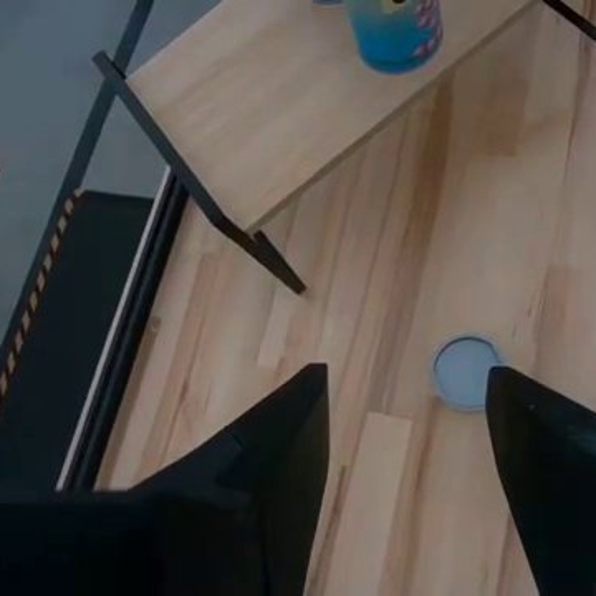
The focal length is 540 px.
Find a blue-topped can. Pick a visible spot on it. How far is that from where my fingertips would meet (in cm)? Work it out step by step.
Where the fingertips would meet: at (419, 397), depth ≈ 11.0 cm
Blue-topped can: at (466, 373), depth ≈ 45.0 cm
Forward = object depth - fingertip depth = 45.0 - 11.0 = 34.0 cm
Right of the fingertips ≈ 7.1 cm
Down from the fingertips ≈ 3.9 cm
Distance = √(forward² + right² + down²) = √(34.0² + 7.1² + 3.9²) = 35.0 cm
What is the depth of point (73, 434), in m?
0.522
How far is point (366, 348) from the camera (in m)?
0.503
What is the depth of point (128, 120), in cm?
170.3
